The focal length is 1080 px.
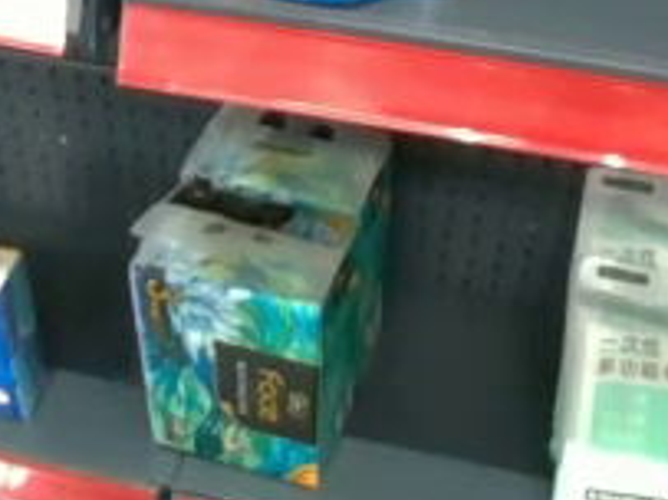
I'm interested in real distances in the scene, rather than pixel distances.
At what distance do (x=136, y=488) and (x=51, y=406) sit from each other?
0.105 meters

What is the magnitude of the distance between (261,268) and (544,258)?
31.7cm

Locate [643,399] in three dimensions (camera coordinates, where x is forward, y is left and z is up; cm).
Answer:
(75.3, -21.6, -10.7)

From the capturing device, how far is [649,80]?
1.620 feet

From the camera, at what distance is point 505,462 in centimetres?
81.2

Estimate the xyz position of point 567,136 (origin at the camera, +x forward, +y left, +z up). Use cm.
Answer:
(50.6, -10.8, 5.1)

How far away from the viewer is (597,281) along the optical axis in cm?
80.2

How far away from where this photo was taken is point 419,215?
0.910 m

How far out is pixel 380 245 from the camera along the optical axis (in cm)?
82.6

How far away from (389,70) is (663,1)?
0.148 m

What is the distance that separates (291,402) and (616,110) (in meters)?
0.321

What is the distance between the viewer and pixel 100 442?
796 mm

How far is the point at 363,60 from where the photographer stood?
516mm

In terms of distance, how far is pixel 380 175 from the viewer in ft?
2.522

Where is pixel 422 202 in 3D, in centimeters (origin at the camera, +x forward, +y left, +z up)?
(90.1, -7.3, 3.7)

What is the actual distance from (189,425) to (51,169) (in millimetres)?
308

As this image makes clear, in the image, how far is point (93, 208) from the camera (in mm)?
967
